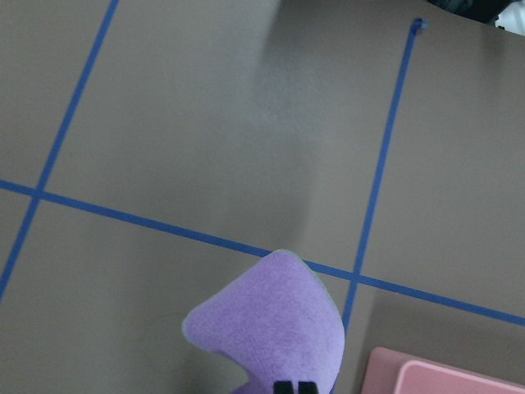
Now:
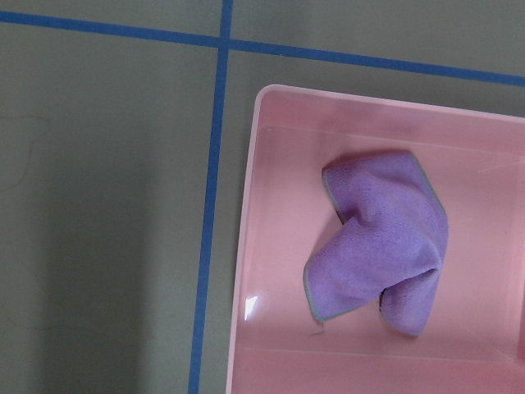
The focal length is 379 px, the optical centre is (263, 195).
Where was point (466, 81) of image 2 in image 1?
out of view
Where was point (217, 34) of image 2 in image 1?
[351, 270]
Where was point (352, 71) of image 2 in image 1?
[452, 312]
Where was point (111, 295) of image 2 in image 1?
out of view
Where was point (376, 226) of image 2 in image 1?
out of view
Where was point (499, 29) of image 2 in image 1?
out of view
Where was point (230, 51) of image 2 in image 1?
[359, 285]
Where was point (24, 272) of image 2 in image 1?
out of view
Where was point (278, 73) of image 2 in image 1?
[395, 307]
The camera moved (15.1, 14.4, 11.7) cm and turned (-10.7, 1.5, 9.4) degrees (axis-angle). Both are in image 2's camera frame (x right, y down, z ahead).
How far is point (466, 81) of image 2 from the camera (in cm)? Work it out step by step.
Same point in image 1: out of view, so can't triangulate
Estimated depth ≈ 39.7 cm
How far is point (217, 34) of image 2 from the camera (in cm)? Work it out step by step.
Same point in image 1: (351, 270)
Lens distortion: small
Without the rotation = (351, 270) rotated by (10.7, -1.5, -9.4) degrees = (344, 184)
Parallax in y = 184 − 34 = 150 px
Pixels from centre = 184 − 195 = -11 px
Depth = (focal length × move down − pixels from centre × move ahead) / parallax = (379 × 14.4 − (-11) × 11.7) / 150 = (5457.6 − (-128.7)) / 150 = 5586.3 / 150 = 37.2 cm
